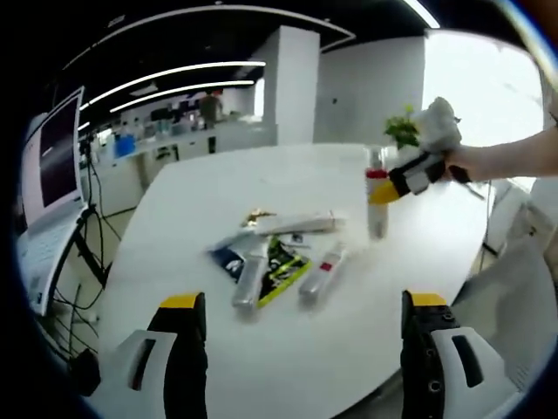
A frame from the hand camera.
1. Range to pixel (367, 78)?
207.3cm
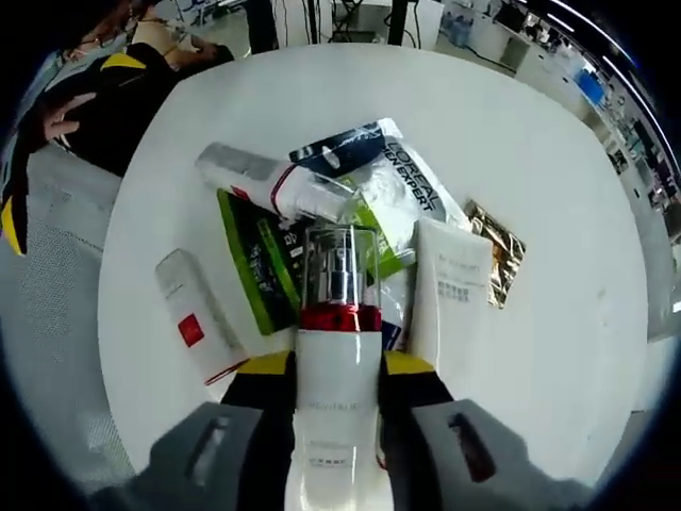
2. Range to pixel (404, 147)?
16.3cm
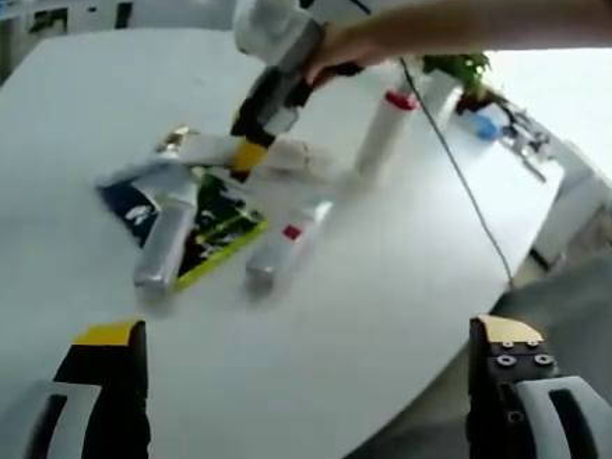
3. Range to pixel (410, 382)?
21.2cm
